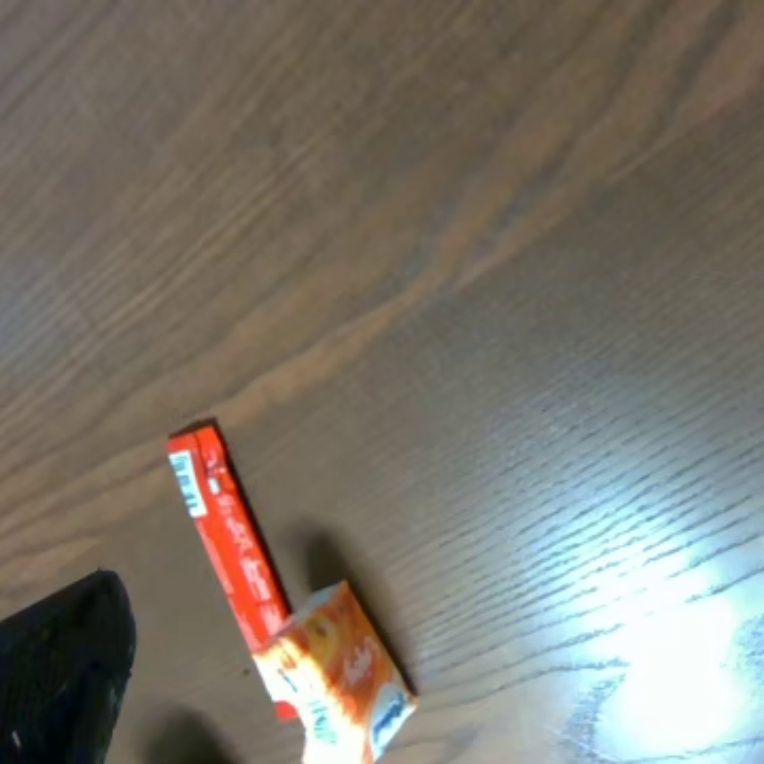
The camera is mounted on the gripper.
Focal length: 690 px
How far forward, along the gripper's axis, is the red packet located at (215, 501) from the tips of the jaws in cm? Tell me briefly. 20.9cm or so.
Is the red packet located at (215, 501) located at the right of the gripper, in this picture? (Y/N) N
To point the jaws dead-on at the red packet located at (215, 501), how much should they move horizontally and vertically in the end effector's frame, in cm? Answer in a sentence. The gripper should go 12.5cm to the left and 12.4cm down.
